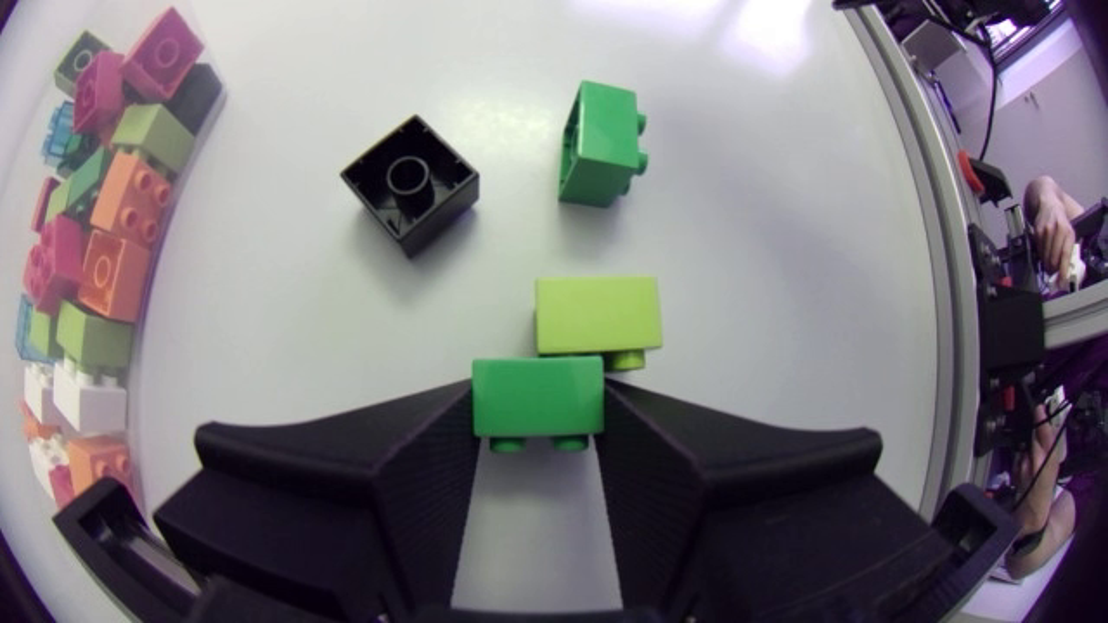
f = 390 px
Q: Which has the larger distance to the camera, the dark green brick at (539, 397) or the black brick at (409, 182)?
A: I think the black brick.
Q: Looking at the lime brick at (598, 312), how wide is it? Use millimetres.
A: I'd estimate 19 millimetres.
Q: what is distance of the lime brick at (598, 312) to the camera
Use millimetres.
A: 94 millimetres from the camera.
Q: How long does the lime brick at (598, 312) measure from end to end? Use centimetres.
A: I'd guess 3.1 centimetres.
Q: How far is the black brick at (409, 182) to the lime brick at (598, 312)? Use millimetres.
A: That's roughly 73 millimetres.
